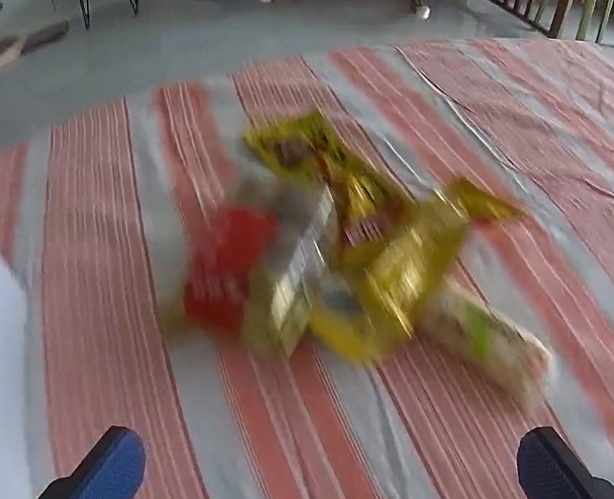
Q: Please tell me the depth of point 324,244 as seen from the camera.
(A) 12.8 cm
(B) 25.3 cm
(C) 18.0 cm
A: (B)
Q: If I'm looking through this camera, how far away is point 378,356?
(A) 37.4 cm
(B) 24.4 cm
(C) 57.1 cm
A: (B)
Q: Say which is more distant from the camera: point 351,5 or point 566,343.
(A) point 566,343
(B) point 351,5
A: (B)
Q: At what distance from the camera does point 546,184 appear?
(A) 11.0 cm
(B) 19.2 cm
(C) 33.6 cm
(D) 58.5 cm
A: (C)
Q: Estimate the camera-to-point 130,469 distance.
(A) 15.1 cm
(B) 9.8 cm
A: (B)
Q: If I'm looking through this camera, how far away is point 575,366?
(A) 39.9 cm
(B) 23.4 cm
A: (B)
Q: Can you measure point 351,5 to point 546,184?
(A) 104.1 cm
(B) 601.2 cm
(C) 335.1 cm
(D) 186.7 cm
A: (D)
